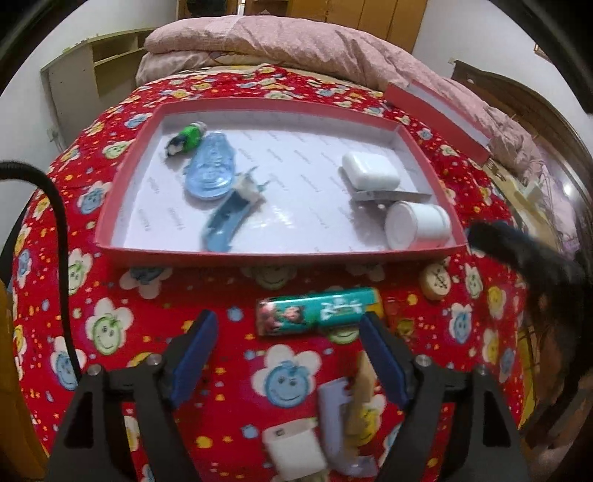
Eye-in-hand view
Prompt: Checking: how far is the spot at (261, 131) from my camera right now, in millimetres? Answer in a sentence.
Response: Relative to the camera, the spot at (261, 131) sits at a depth of 212 millimetres.

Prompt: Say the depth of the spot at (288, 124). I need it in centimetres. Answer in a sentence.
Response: From where the picture was taken, the spot at (288, 124) is about 21.7 centimetres away.

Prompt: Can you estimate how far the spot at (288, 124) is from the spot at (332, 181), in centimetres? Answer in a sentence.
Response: The direct distance between the spot at (332, 181) and the spot at (288, 124) works out to 8.9 centimetres.

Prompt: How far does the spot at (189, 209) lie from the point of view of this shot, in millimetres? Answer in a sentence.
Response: The camera is separated from the spot at (189, 209) by 156 millimetres.

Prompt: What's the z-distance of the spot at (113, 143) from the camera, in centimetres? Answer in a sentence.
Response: Along the camera's viewing axis, the spot at (113, 143) is 18.4 centimetres out.

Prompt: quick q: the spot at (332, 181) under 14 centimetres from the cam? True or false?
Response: false

